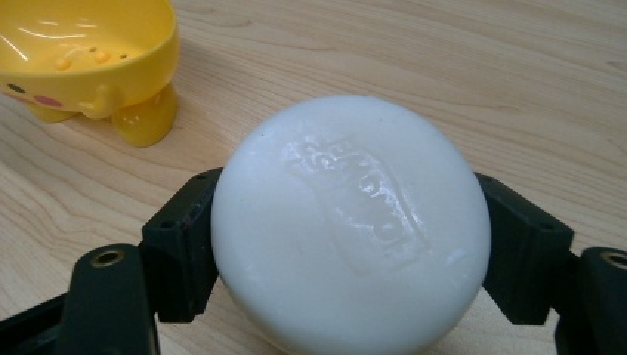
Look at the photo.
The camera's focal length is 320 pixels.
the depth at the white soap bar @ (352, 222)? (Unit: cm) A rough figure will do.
The white soap bar @ (352, 222) sits about 7 cm away.
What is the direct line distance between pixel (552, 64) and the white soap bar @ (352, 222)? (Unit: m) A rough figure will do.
roughly 0.20 m
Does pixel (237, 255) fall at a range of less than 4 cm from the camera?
no
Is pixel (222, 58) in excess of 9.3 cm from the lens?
yes
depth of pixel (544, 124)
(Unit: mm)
171 mm, roughly.
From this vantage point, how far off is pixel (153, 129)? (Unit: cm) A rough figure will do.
That's 17 cm.
